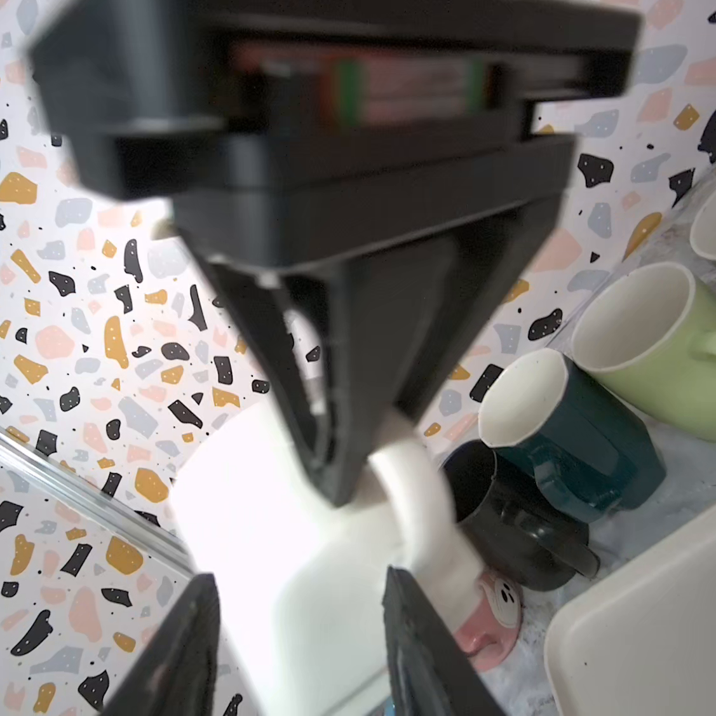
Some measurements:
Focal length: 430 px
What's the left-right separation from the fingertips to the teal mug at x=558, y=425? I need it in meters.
Right 0.176 meters.
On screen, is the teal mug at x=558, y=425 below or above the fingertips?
Above.
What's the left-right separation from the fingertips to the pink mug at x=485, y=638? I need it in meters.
Right 0.147 meters.
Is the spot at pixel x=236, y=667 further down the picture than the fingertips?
Yes.
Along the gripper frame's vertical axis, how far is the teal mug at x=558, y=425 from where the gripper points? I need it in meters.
Down 0.082 meters.
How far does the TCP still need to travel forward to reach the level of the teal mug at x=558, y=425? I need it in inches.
Around 6.9 inches.
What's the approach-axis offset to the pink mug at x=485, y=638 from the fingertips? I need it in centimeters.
Around 14.4 centimeters.
